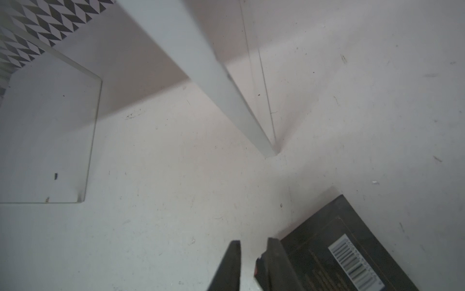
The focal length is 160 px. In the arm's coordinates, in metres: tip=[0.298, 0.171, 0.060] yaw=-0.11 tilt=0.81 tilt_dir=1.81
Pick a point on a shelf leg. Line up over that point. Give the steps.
Shelf leg: at (226, 88)
Going straight down, the gripper lands at: (242, 243)
Gap right in the image ≈ 0.014 m, after correcting for the viewing angle (in raw pixels, the point is left of the landing spot)
Gap up in the image ≈ 0.059 m
Image right, in the arm's axes = (cos(yaw), sin(yaw)) = (cos(-0.11), sin(-0.11)) = (0.994, -0.110)
Image up, in the arm's axes = (-sin(yaw), cos(yaw)) = (0.110, 0.994)
Move = gap right · image right + gap up · image up = 0.014 · (0.994, -0.110) + 0.059 · (0.110, 0.994) = (0.020, 0.057) m
Goal = tip + move = (0.298, 0.171) + (0.020, 0.057) = (0.318, 0.228) m
Distance to move = √(0.020² + 0.057²) = 0.060 m
Lined up already (within 0.02 m)? 0.060 ≥ 0.02, so no
